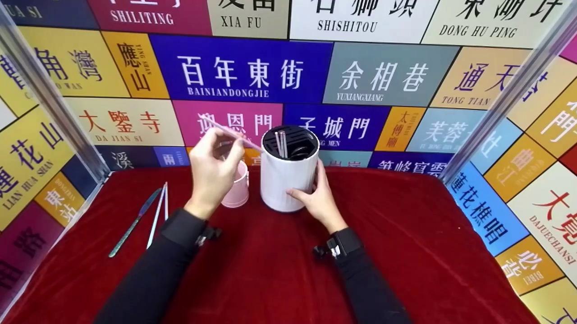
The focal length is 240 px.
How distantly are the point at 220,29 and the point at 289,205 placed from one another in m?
0.457

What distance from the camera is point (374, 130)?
0.739 meters

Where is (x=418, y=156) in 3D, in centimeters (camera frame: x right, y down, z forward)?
(46.8, -3.2, 82.1)

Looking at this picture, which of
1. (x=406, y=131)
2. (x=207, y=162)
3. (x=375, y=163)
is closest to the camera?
(x=207, y=162)

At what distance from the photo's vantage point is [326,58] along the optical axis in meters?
0.570

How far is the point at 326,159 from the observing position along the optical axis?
0.820 meters

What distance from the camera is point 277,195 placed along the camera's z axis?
644 millimetres

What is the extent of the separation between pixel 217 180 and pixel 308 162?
242mm

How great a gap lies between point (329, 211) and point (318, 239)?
4.37 inches

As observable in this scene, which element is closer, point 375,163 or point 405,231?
point 405,231

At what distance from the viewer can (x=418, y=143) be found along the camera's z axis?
2.535 feet

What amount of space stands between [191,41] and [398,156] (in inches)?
28.02

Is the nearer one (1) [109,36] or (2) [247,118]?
(1) [109,36]

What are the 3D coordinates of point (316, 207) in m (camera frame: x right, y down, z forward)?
(0.083, 0.101, 0.580)

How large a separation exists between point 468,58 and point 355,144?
1.142ft

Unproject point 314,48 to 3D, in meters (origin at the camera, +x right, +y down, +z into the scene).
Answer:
(0.073, -0.273, 0.552)

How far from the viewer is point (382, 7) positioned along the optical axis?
494 millimetres

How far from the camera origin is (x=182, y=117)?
0.689m

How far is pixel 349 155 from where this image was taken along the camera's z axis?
31.94 inches

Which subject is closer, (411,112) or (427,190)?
(411,112)

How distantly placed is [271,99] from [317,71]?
0.141 metres

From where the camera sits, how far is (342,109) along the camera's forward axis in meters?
0.687

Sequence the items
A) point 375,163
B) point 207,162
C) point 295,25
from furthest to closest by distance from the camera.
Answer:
point 375,163, point 295,25, point 207,162
